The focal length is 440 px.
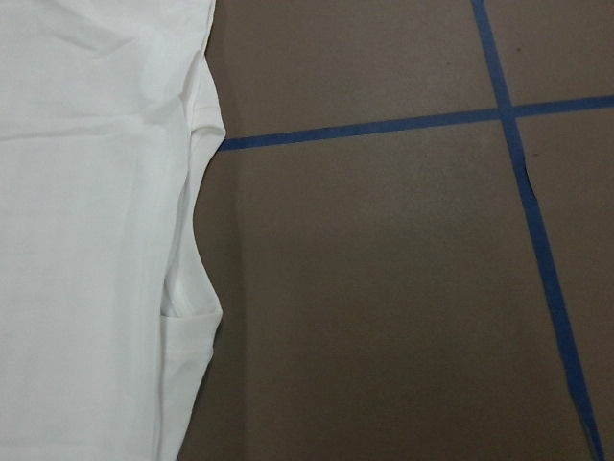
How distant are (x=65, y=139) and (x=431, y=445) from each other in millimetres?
349

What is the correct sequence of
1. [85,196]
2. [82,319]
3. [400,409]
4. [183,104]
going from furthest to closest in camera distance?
[183,104] → [85,196] → [82,319] → [400,409]

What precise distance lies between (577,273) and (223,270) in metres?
0.22

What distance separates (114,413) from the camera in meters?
0.27

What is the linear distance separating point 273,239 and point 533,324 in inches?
6.71

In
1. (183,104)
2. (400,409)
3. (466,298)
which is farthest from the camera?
(183,104)

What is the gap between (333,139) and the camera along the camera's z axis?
1.091 feet

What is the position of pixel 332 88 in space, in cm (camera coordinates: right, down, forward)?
(1.9, -11.1, 35.2)

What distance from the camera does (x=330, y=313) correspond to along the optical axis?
0.920 ft

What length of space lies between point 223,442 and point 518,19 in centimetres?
37.9

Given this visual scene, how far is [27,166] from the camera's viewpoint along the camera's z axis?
353 millimetres

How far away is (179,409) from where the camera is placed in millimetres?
265

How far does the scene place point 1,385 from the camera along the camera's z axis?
0.938 feet

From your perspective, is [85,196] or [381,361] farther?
[85,196]

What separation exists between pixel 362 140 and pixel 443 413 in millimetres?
191

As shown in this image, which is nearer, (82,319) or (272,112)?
(82,319)

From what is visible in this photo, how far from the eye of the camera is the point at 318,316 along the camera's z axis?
0.28m

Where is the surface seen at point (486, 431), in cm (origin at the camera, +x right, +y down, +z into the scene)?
(9.8, 11.1, 24.3)

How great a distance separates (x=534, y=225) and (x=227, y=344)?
0.21 metres

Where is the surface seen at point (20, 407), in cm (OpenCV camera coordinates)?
(-18.2, 11.3, 27.9)

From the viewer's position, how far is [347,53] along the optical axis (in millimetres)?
365

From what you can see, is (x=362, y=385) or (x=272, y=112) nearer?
(x=362, y=385)

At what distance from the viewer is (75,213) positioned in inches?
12.92
